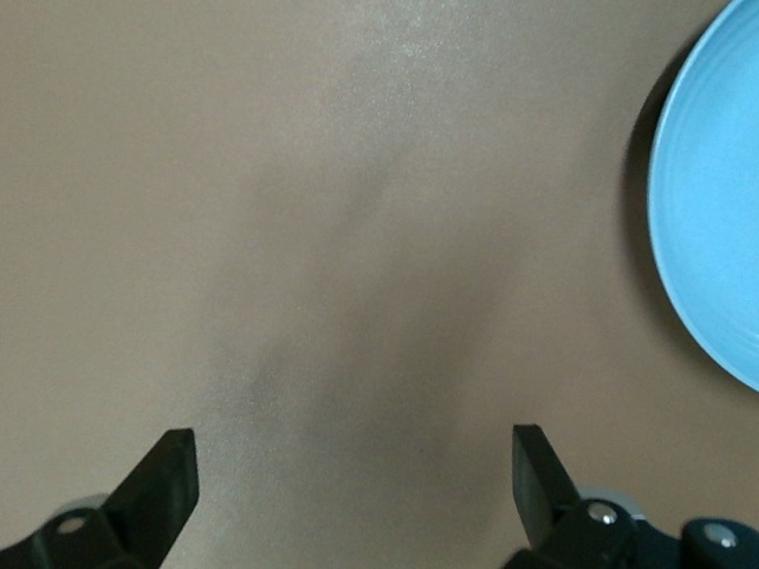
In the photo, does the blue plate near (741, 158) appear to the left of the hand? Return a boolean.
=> False
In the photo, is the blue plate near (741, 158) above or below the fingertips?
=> Above.
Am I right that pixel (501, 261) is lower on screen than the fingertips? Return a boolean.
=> False.
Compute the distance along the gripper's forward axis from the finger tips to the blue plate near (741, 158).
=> Approx. 7 centimeters.
